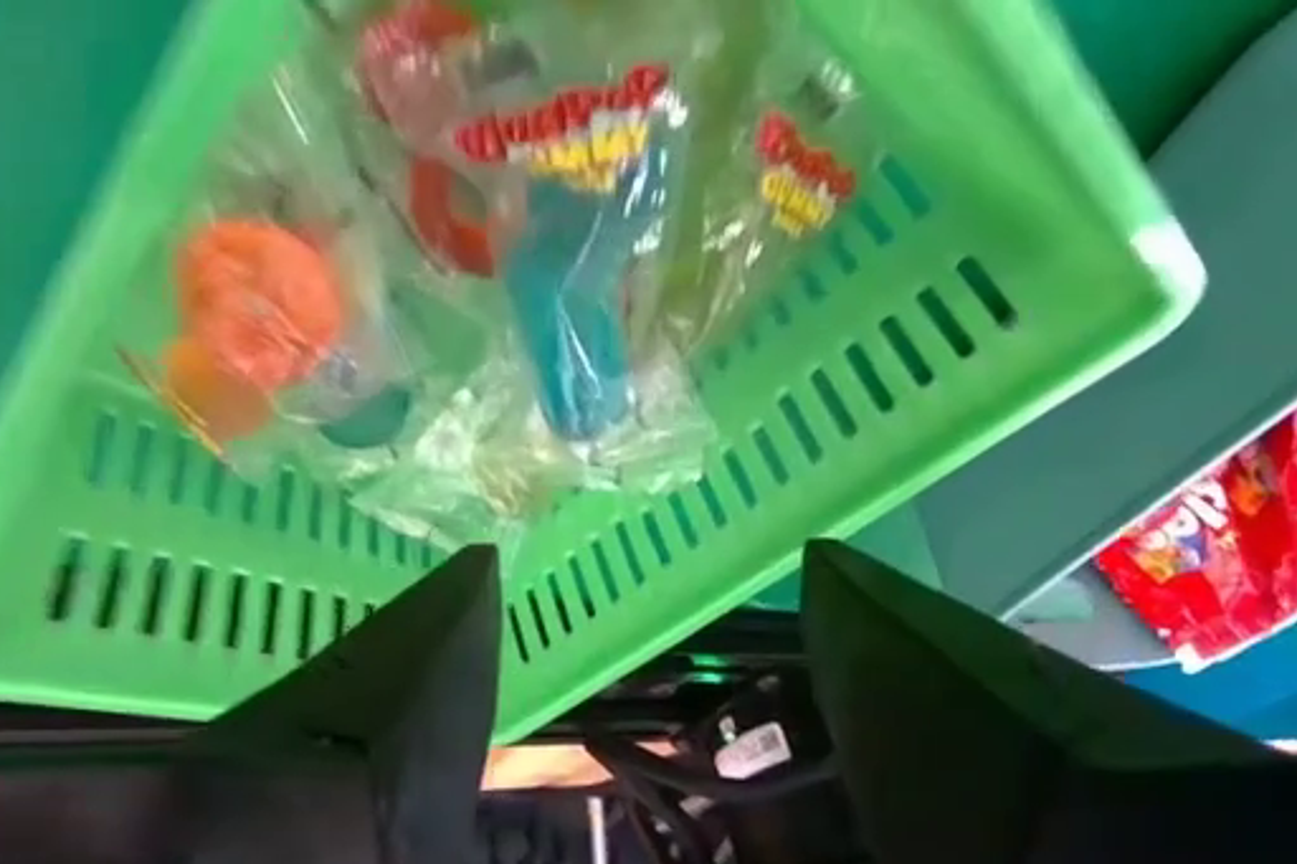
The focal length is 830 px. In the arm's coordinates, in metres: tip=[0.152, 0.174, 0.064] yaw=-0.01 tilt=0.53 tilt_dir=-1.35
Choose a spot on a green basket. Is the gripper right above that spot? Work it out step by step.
Green basket: at (525, 381)
Spot straight below the gripper: (609, 407)
Error right in the image ~ -0.012 m
Error up in the image ~ 0.002 m
Image right, in the arm's axes = (cos(yaw), sin(yaw)) = (cos(-0.01), sin(-0.01)) = (1.000, -0.010)
Image up, in the arm's axes = (-sin(yaw), cos(yaw)) = (0.010, 1.000)
Move = error right * image right + error up * image up = -0.012 * (1.000, -0.010) + 0.002 * (0.010, 1.000) = (-0.012, 0.002) m
Goal = tip + move = (0.152, 0.174) + (-0.012, 0.002) = (0.140, 0.176) m
Distance to move = sqrt((-0.012)**2 + 0.002**2) = 0.012 m
Lined up (within 0.02 m)? 0.012 < 0.02, so yes
